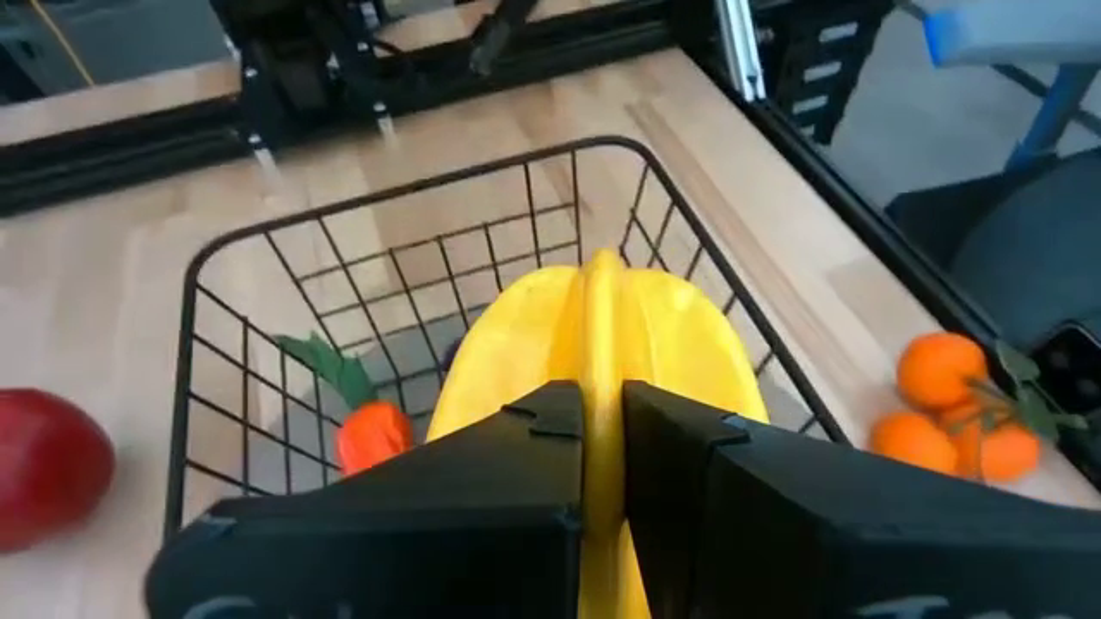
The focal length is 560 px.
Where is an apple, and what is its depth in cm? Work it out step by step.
Position in the image: (55, 444)
Edge pixels: (57, 398), (57, 532)
Span in pixels = 532 - 398 = 134 px
Physical span ≈ 6.7 cm
Depth = focal length · physical span / span in pixels = 560 · 6.7 / 134 = 28.0 cm
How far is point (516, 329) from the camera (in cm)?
12.3
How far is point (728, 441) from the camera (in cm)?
6.3
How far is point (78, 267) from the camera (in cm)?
41.6
